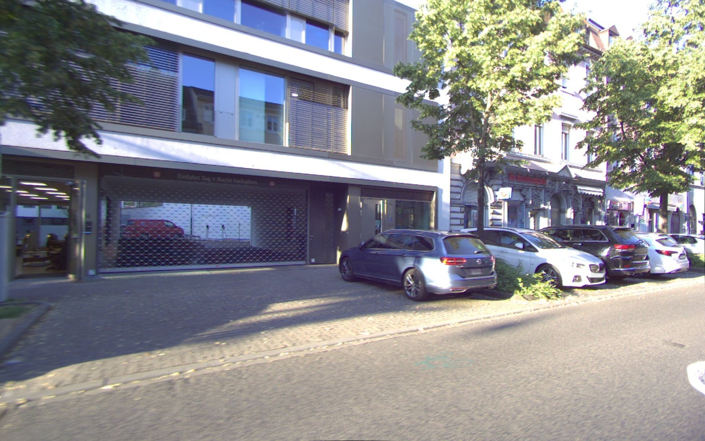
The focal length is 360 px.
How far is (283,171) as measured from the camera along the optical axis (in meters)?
12.1

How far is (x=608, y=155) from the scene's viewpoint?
14.8m

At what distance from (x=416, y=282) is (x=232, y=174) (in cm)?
754

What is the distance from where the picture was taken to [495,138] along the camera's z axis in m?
8.93

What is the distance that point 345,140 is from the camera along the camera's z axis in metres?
13.5

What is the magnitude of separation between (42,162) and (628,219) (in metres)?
31.9

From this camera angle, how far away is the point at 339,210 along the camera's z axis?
45.9ft

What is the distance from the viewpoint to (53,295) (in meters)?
7.44

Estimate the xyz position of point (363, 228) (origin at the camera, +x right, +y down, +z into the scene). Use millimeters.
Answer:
(320, 194, 13918)

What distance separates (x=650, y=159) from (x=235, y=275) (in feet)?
55.3

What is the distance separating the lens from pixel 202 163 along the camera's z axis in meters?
10.8

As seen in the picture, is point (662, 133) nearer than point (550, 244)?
No

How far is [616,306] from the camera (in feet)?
23.8

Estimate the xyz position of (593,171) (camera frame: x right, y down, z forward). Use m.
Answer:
(15.05, -3.15, 22.79)

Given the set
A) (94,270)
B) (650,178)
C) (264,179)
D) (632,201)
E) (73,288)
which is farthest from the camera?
(632,201)

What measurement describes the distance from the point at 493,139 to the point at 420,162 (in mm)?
6366

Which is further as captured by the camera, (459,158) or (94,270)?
(459,158)

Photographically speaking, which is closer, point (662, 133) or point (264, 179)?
point (264, 179)

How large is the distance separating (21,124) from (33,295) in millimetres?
4176

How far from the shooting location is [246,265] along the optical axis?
1244 centimetres

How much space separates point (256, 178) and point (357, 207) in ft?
12.5

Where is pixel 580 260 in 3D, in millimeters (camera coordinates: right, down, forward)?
(5830, 916, 9366)

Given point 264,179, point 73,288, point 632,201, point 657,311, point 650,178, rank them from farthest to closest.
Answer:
1. point 632,201
2. point 650,178
3. point 264,179
4. point 73,288
5. point 657,311
